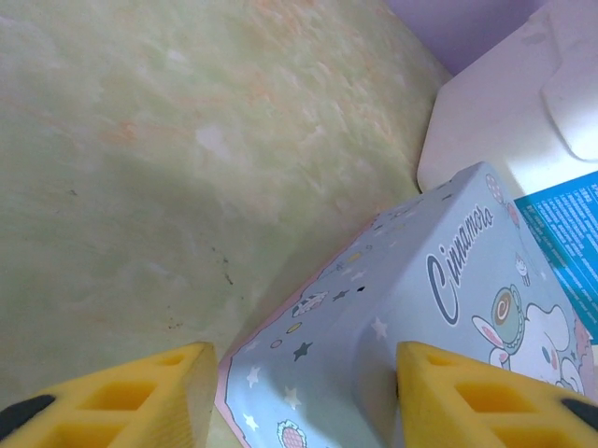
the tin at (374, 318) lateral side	Right.
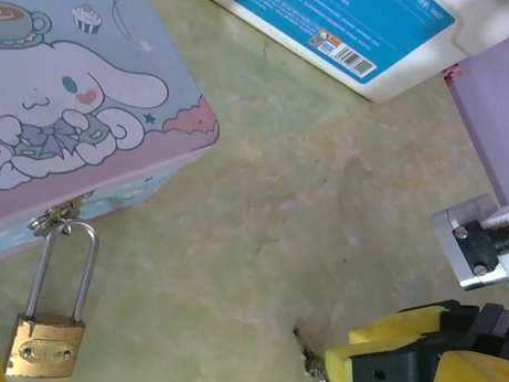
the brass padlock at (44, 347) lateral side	Left.
